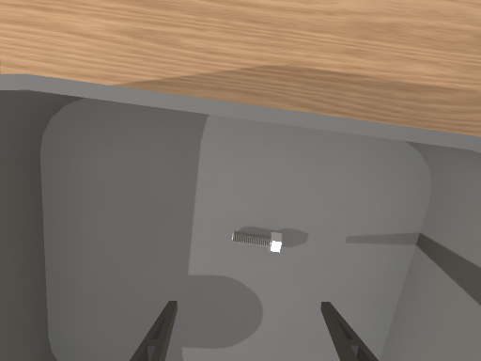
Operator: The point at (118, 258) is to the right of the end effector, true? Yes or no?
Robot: no
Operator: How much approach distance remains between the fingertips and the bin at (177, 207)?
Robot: 6.4 cm
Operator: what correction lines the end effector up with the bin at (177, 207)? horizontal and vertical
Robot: left: 4.6 cm, up: 2.6 cm
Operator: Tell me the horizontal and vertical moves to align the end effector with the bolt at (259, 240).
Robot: right: 1.0 cm, up: 0.6 cm
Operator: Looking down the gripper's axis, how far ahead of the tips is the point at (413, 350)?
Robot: 3.3 cm
